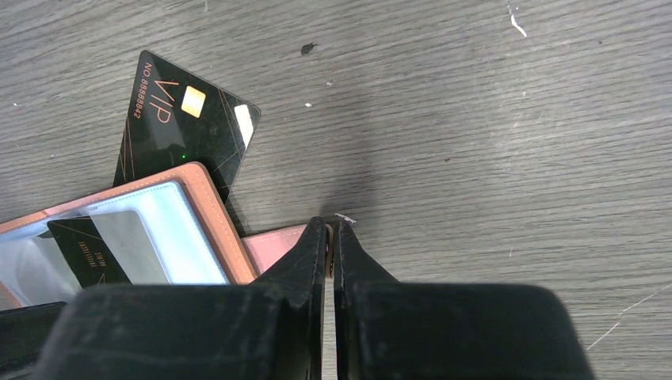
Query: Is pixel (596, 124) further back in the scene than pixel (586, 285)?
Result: no
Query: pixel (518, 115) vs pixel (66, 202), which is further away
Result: pixel (66, 202)
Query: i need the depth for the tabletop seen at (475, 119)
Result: 12.7 centimeters
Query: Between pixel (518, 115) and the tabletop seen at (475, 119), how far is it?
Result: 1.5 centimeters
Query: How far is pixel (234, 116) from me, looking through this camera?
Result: 14.1 centimeters
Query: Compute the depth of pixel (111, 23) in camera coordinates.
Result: 13.4 centimeters
